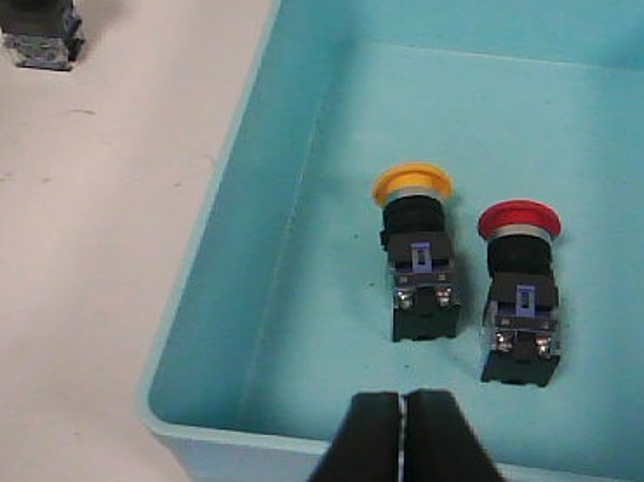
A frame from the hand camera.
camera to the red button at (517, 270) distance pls Roughly 36.4 centimetres from the viewpoint.
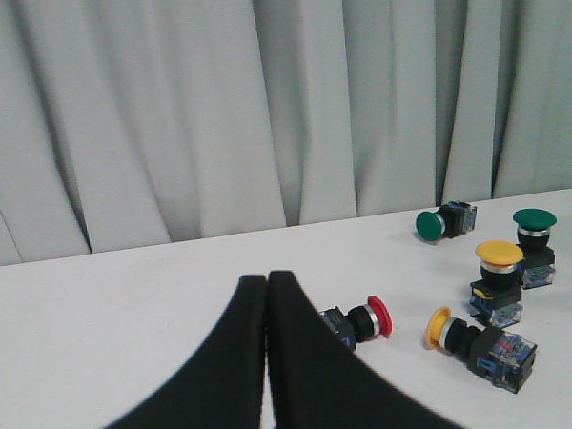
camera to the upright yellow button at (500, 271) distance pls Roughly 41.0 centimetres from the viewpoint.
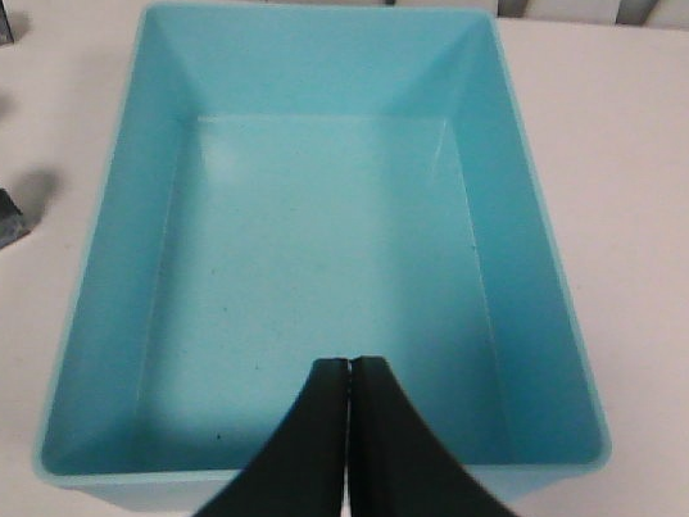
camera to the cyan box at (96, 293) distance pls Roughly 31.5 centimetres from the viewpoint.
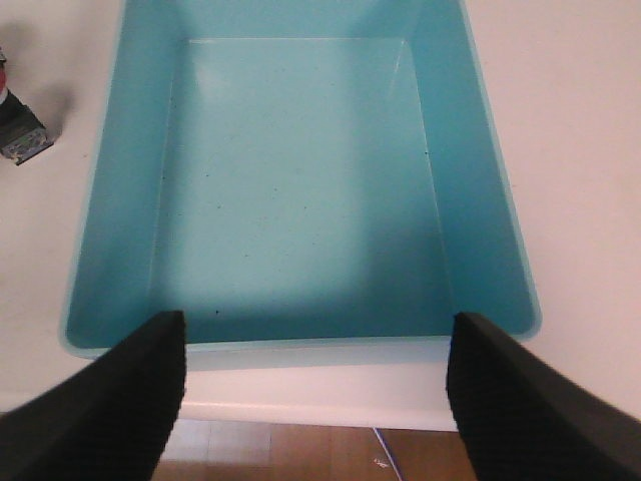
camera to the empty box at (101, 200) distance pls Roughly 28.4 centimetres from the viewpoint.
